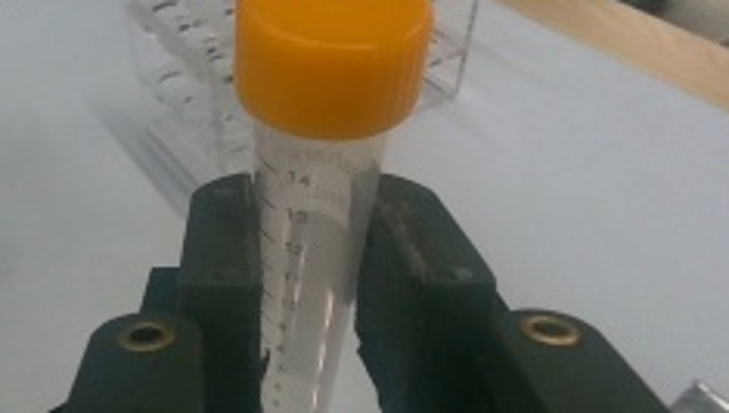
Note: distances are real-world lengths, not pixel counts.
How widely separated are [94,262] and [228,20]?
0.125 meters

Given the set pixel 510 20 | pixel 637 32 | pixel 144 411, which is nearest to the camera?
pixel 144 411

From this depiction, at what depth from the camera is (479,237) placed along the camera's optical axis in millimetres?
312

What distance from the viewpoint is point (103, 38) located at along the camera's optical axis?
1.365 feet

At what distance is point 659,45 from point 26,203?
0.408m

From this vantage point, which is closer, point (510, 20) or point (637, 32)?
point (510, 20)

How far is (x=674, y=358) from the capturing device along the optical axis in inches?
10.78

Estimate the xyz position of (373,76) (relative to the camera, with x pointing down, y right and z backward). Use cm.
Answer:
(-1.2, 0.1, -6.5)

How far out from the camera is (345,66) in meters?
0.064

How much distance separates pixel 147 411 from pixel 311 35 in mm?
38

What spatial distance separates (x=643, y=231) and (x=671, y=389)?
83mm

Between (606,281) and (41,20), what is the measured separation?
374mm

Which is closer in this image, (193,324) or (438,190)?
(193,324)

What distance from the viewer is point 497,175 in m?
0.344

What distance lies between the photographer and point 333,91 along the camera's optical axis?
0.065 metres

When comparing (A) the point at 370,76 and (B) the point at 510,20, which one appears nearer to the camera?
(A) the point at 370,76

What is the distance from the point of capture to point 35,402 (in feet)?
0.762

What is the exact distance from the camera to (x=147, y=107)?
36.7 centimetres

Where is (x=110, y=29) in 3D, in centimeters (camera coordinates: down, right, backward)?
(-11.6, -16.6, -42.5)

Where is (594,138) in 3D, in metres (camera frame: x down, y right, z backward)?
(-0.035, 0.115, -0.370)

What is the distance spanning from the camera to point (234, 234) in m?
0.086

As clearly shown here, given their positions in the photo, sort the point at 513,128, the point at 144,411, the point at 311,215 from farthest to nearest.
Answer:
the point at 513,128
the point at 311,215
the point at 144,411
